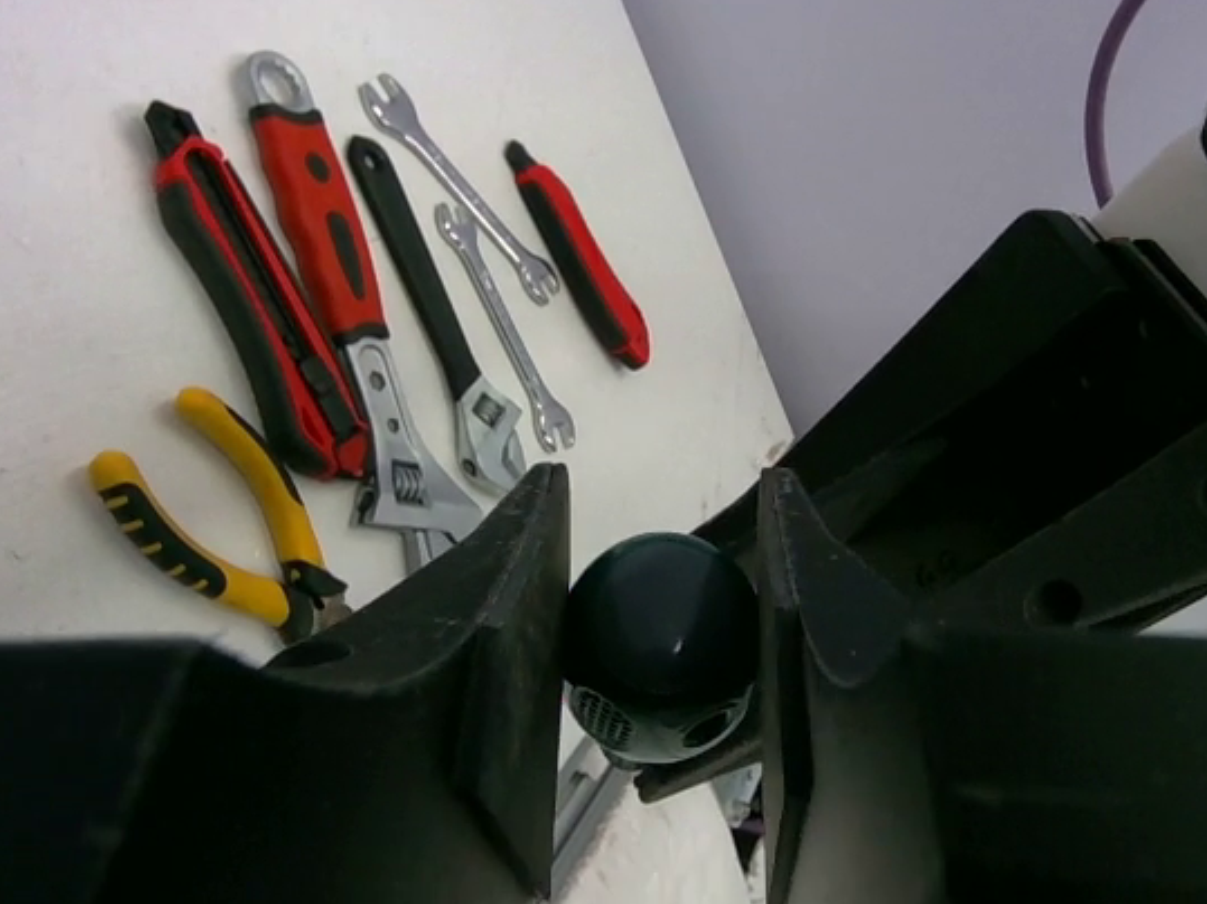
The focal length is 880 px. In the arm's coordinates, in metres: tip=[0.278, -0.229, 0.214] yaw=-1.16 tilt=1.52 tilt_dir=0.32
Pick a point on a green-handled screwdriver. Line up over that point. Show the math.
Green-handled screwdriver: pixel (657, 632)
Spot straight below the gripper: (21, 674)
Offset right in the picture ≈ -0.005 m (measured in the arm's xy plane; from this camera angle, the point appears right of the landing spot)
Offset up in the picture ≈ -0.027 m (measured in the arm's xy plane; from this camera angle, the point appears above the landing spot)
Picture right, in the arm's axes = (cos(yaw), sin(yaw)) = (cos(-1.16), sin(-1.16)) = (0.399, -0.917)
Picture up, in the arm's axes = (-sin(yaw), cos(yaw)) = (0.917, 0.399)
Move = offset right · picture right + offset up · picture up = -0.005 · (0.399, -0.917) + (-0.027) · (0.917, 0.399) = (-0.027, -0.006) m
Goal = tip + move = (0.278, -0.229) + (-0.027, -0.006) = (0.251, -0.235) m
Distance to move = √((-0.027)² + (-0.006)²) = 0.028 m
Lined up already (within 0.02 m)? 0.028 ≥ 0.02, so no
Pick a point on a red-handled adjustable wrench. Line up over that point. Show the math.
Red-handled adjustable wrench: pixel (337, 292)
Spot straight below the gripper: (21, 674)
Offset right in the picture ≈ 0.051 m
Offset up in the picture ≈ 0.169 m
Picture right, in the arm's axes = (cos(yaw), sin(yaw)) = (cos(-1.16), sin(-1.16)) = (0.399, -0.917)
Picture up, in the arm's axes = (-sin(yaw), cos(yaw)) = (0.917, 0.399)
Move = offset right · picture right + offset up · picture up = 0.051 · (0.399, -0.917) + 0.169 · (0.917, 0.399) = (0.175, 0.021) m
Goal = tip + move = (0.278, -0.229) + (0.175, 0.021) = (0.453, -0.208) m
Distance to move = √(0.175² + 0.021²) = 0.176 m
Lined up already (within 0.02 m)? 0.176 ≥ 0.02, so no
